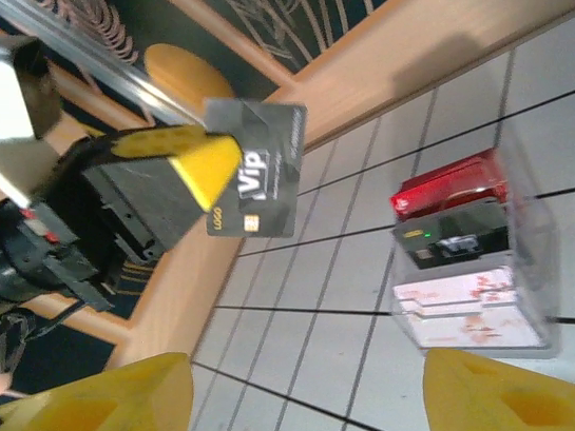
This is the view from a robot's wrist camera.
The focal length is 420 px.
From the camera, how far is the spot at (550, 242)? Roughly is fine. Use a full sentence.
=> The spot at (550, 242) sits 29 cm from the camera.
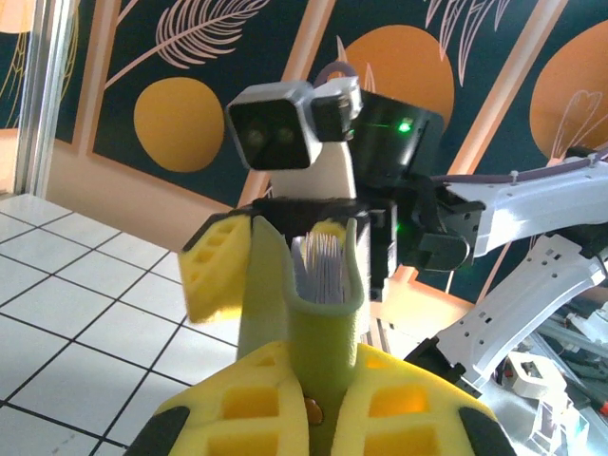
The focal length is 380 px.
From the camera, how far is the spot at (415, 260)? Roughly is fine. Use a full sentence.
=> The spot at (415, 260) sits 30 cm from the camera.
